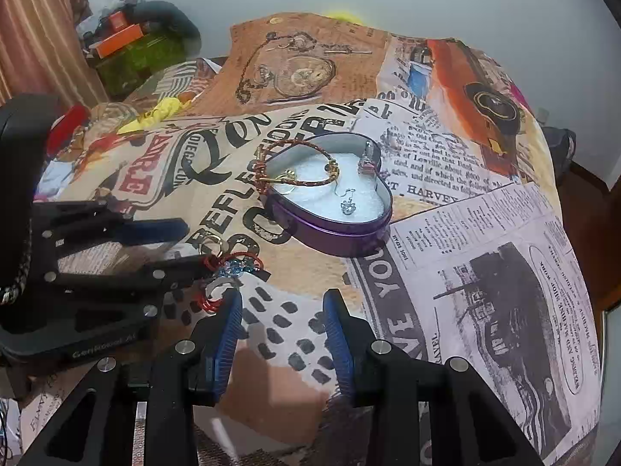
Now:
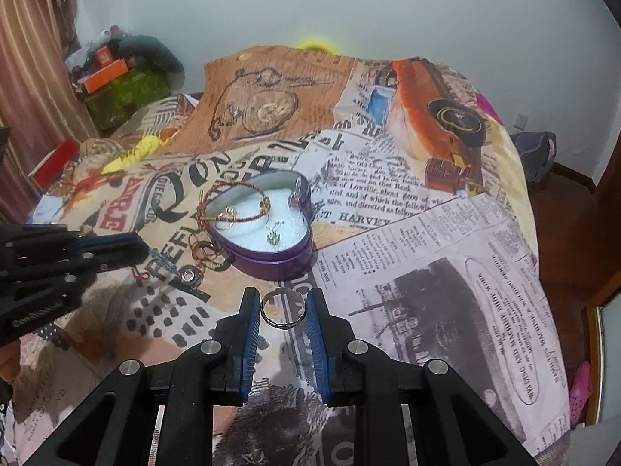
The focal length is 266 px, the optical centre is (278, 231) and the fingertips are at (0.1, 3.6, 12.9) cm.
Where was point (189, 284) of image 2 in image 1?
[243, 258]
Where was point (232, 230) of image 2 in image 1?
[297, 195]
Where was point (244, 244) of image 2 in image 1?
[315, 212]
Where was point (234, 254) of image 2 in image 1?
[302, 223]
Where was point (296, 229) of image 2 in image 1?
[369, 199]
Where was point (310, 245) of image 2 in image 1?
[390, 217]
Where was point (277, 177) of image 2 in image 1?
[341, 139]
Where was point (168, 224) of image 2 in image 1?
[208, 187]
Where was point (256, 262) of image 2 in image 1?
[332, 234]
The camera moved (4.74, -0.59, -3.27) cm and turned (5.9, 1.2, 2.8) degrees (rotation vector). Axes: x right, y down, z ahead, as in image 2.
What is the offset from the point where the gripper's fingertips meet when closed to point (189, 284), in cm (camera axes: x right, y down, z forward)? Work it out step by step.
Same point in image 1: (243, 258)
Lens distortion: too large to triangulate
Depth ≈ 21.3 cm
Right of the camera ≈ -7.5 cm
Down from the camera ≈ 4.4 cm
From the fingertips = (right, down, depth) − fingertips = (-7.5, 4.4, 21.3) − (0.1, 3.6, 12.9) = (-7.6, 0.8, 8.4) cm
Between the fingers? no
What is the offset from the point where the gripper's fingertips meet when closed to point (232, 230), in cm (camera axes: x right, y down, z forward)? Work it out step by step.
Same point in image 1: (297, 195)
Lens distortion: small
Without the rotation = (297, 195) rotated by (-5.9, -1.2, -2.8) degrees = (290, 222)
Shift in x = 290 − 232 = 58 px
Pixels from centre = 290 − 278 = 12 px
Depth = (focal length × move right − pixels from centre × move ahead) ÷ shift = (266 × 4.74 − 12 × (-3.27)) ÷ 58 = (1260.84 − (-39.24)) ÷ 58 = 1300.08 ÷ 58 = 22.4 cm
Right of the camera = (x − centre x) × depth ÷ focal length = (232 − 278) × 22.4 ÷ 266 = -3.9 cm
Down from the camera = (y − centre y) × depth ÷ focal length = (230 − 231) × 22.4 ÷ 266 = -0.1 cm
From the fingertips = (right, down, depth) − fingertips = (-3.9, -0.1, 22.4) − (0.1, 3.6, 12.9) = (-4.0, -3.7, 9.5) cm
Between the fingers? no
